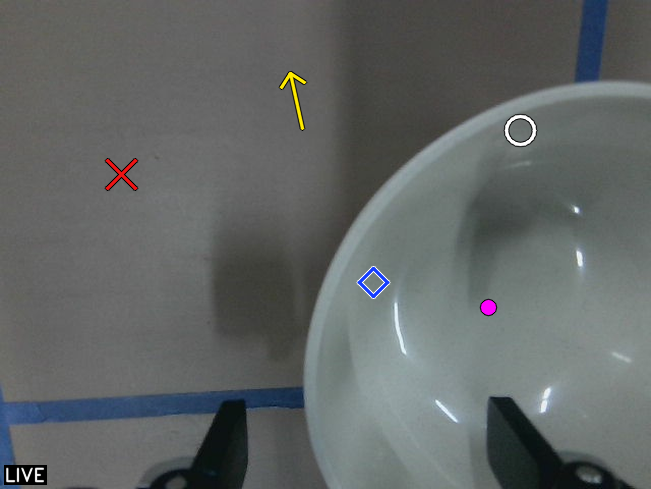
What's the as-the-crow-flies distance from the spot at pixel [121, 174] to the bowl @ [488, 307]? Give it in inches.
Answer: 6.0 in
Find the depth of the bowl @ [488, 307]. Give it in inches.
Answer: 7.6 in
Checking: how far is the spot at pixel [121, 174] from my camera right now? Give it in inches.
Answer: 6.9 in
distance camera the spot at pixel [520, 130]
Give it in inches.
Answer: 6.2 in
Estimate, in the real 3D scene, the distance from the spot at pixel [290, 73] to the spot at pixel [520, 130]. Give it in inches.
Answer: 3.3 in
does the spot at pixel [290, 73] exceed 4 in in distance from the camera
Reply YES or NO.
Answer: YES
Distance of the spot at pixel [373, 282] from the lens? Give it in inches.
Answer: 7.1 in
